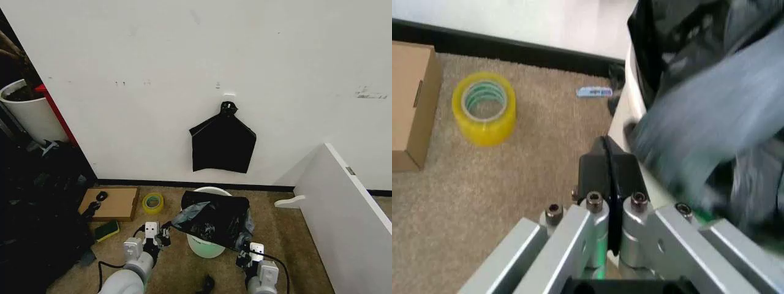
[request] Taking depth into account, what's the distance between the spot at pixel [405, 59] and the spot at pixel [403, 255]? [cm] Round it.
[reply] Somewhere around 27 cm.
[request] What's the 3D distance the spot at pixel [418, 210] to the spot at pixel [556, 85]? [cm] Round it.
[reply] Looks like 35 cm.
[request] Judge whether the spot at pixel [418, 82] lies more than 60 cm away from the camera.
[reply] No.
[request] Distance, the spot at pixel [418, 82] to the spot at pixel [531, 142]? [cm] Round it.
[reply] Roughly 22 cm in a straight line.
[request] Camera-to-spot at pixel [403, 255] range? [cm] Round it.
[reply] Depth: 31 cm.
[request] At what distance from the camera does the spot at pixel [516, 25] appear? [cm] Round it.
[reply] 46 cm or so.
[request] Range to the spot at pixel [531, 142]? [cm] Round it.
[reply] The camera is 45 cm from the spot at pixel [531, 142].
